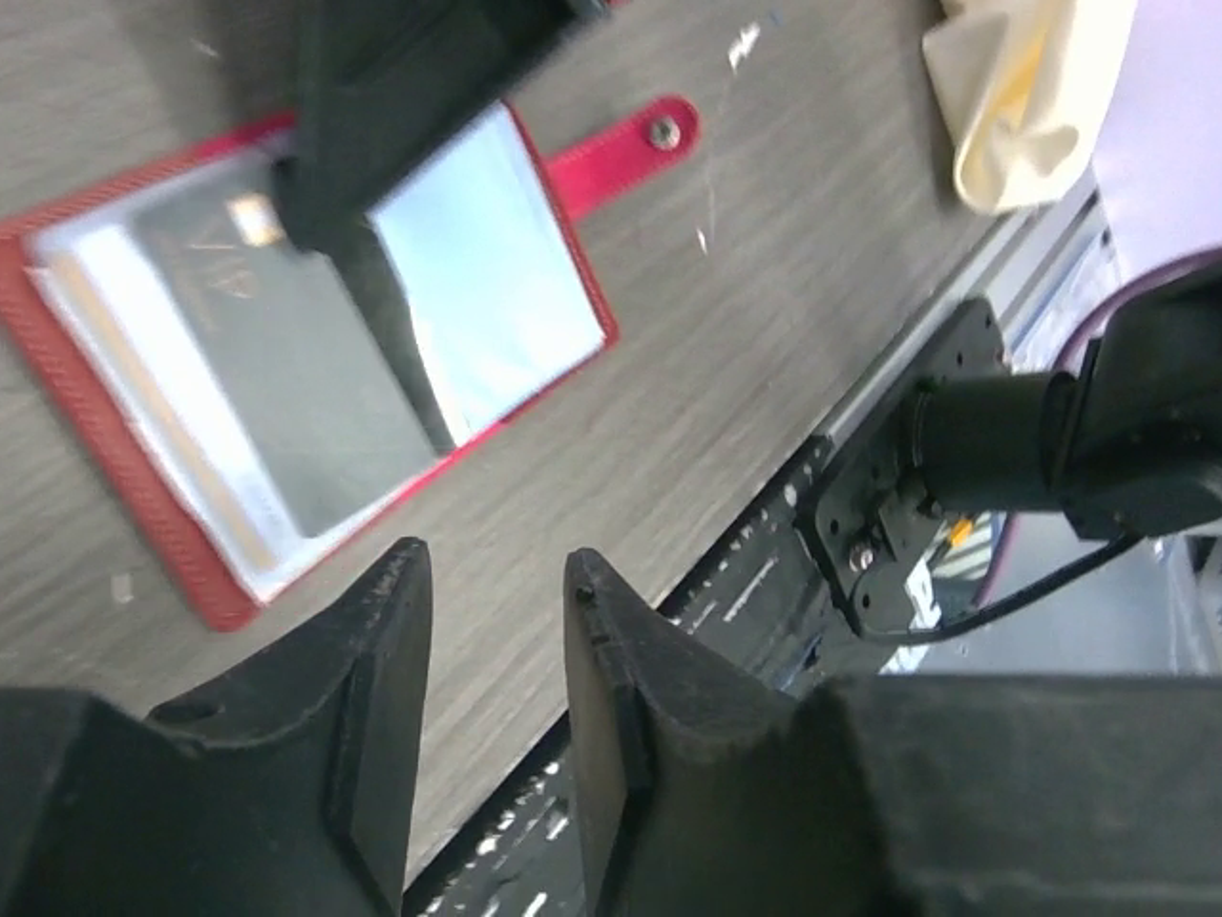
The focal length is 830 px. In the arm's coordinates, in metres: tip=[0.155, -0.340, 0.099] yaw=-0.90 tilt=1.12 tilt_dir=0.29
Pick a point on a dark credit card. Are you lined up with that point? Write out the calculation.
Dark credit card: at (270, 354)
Where the gripper would land if it went straight down: (314, 561)
Offset right in the picture ≈ -0.016 m
Offset up in the picture ≈ 0.050 m
Picture right, in the arm's axes = (cos(yaw), sin(yaw)) = (cos(-0.90), sin(-0.90)) = (0.622, -0.783)
Picture up, in the arm's axes = (-sin(yaw), cos(yaw)) = (0.783, 0.622)
Move = offset right × picture right + offset up × picture up = -0.016 × (0.622, -0.783) + 0.050 × (0.783, 0.622) = (0.029, 0.044) m
Target = tip + move = (0.155, -0.340) + (0.029, 0.044) = (0.184, -0.296) m
Length of the move = √(0.029² + 0.044²) = 0.053 m
Lined up (within 0.02 m)? 0.053 ≥ 0.02, so no
